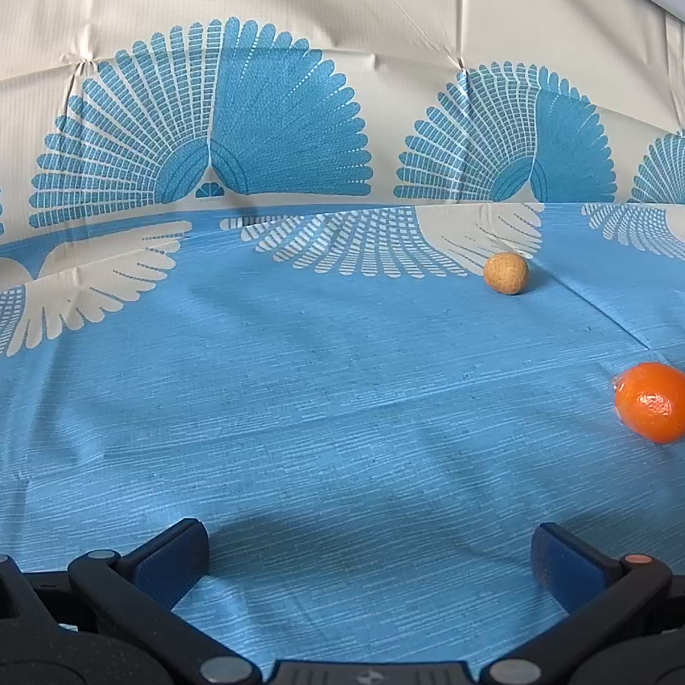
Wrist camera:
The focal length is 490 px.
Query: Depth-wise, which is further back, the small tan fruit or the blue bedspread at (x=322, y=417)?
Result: small tan fruit
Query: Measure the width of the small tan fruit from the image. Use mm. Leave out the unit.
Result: 29
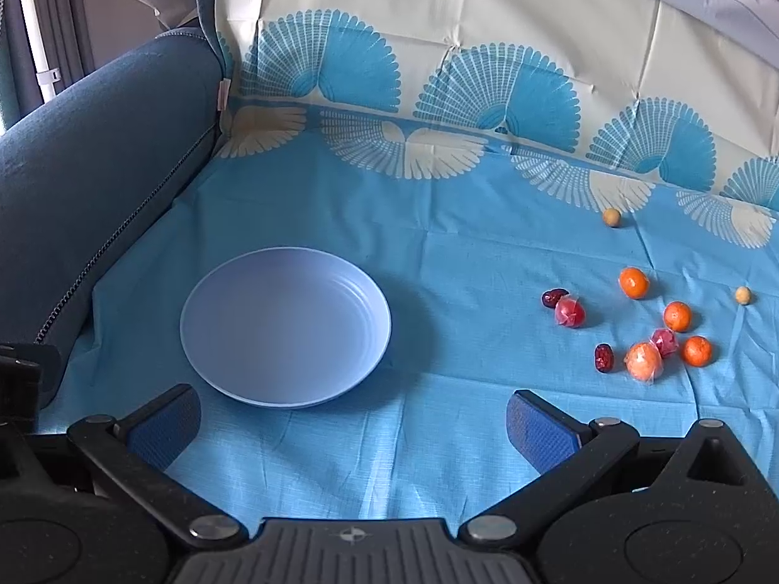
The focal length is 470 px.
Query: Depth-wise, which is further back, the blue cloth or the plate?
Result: blue cloth
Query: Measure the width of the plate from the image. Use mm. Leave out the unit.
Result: 199
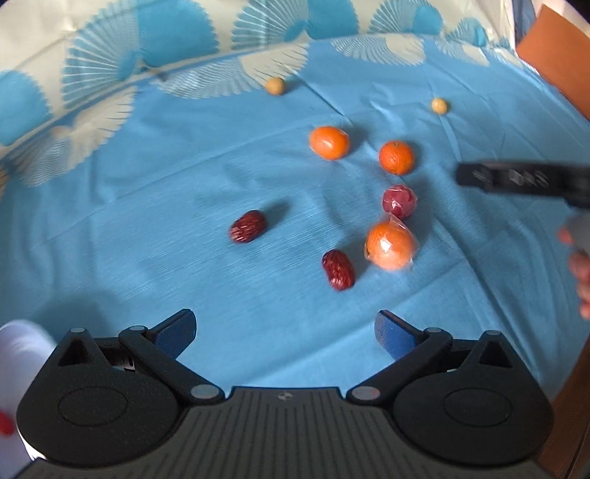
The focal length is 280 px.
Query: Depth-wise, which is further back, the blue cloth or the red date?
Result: blue cloth
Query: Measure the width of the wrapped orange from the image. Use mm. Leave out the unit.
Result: 40
